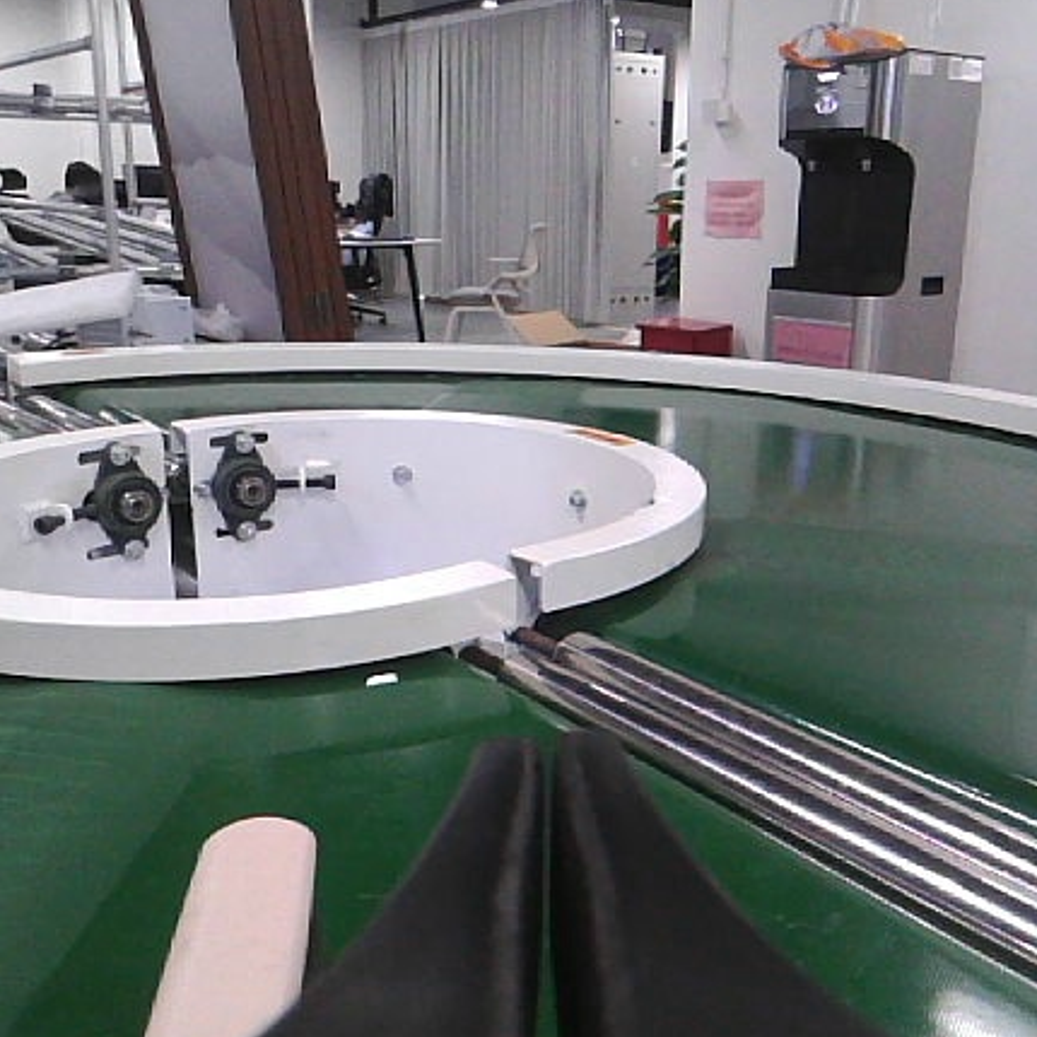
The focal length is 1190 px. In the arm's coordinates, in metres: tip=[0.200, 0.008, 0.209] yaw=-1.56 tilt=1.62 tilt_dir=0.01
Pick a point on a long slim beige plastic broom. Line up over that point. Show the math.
Long slim beige plastic broom: at (225, 963)
Going straight down, the gripper lands: below the picture
Offset right in the picture ≈ -0.078 m
Offset up in the picture ≈ 0.167 m
Picture right, in the arm's axes = (cos(yaw), sin(yaw)) = (cos(-1.56), sin(-1.56)) = (0.011, -1.000)
Picture up, in the arm's axes = (-sin(yaw), cos(yaw)) = (1.000, 0.011)
Move = offset right × picture right + offset up × picture up = -0.078 × (0.011, -1.000) + 0.167 × (1.000, 0.011) = (0.166, 0.080) m
Target = tip + move = (0.200, 0.008) + (0.166, 0.080) = (0.366, 0.088) m
Distance to move = √(0.166² + 0.080²) = 0.184 m
Lined up before moving (within 0.02 m)? 0.184 ≥ 0.02, so no
